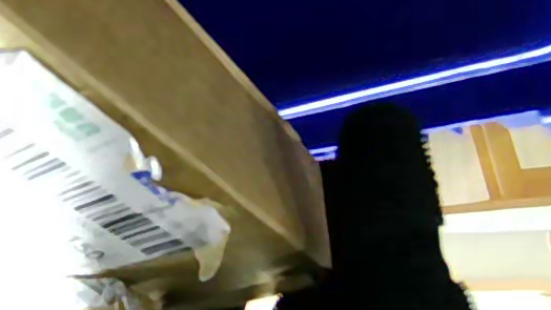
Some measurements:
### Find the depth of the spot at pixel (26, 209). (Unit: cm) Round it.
roughly 10 centimeters

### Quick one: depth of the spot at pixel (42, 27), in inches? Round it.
roughly 3 inches

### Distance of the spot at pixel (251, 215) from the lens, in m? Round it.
roughly 0.11 meters

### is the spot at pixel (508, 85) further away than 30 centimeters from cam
nope

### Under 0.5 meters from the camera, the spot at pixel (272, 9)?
yep

